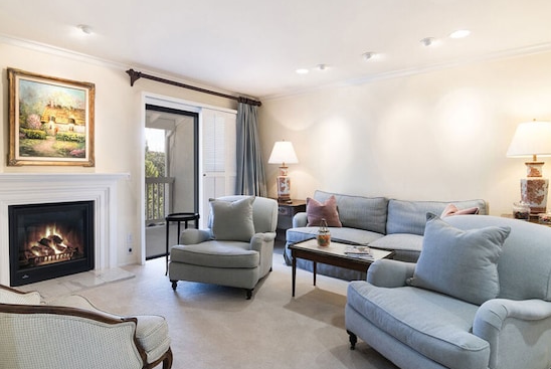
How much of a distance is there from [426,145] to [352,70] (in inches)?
52.8

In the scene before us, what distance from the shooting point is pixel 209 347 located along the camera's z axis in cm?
223

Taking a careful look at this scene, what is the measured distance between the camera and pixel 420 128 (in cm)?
396

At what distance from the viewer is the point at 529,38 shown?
9.76 ft

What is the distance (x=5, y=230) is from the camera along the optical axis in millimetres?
3139

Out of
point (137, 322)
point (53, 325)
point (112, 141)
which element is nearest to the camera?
point (53, 325)

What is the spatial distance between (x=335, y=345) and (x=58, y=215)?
325 centimetres

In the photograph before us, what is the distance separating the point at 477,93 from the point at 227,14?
114 inches

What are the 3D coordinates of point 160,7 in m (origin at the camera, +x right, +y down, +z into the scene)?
(-0.90, -1.39, 2.46)

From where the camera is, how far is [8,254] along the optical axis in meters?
3.16

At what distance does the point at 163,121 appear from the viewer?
15.8ft

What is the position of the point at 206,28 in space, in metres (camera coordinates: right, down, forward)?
(-0.62, -1.41, 2.82)

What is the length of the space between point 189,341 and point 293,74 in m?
3.33

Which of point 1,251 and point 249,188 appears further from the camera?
point 249,188

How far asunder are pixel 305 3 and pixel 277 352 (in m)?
2.53

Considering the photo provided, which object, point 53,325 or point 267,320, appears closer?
point 53,325

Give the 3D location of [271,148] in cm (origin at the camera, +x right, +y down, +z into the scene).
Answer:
(-6, -64, 549)

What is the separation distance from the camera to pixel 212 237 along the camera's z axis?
356 centimetres

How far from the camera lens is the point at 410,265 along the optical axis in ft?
7.37

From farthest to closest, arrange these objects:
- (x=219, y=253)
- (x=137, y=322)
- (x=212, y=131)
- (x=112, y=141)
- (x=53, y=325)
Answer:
(x=212, y=131)
(x=112, y=141)
(x=219, y=253)
(x=137, y=322)
(x=53, y=325)

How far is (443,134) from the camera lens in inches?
149

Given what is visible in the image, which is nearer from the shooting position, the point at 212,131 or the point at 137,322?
the point at 137,322

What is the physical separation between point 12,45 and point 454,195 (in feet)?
16.4
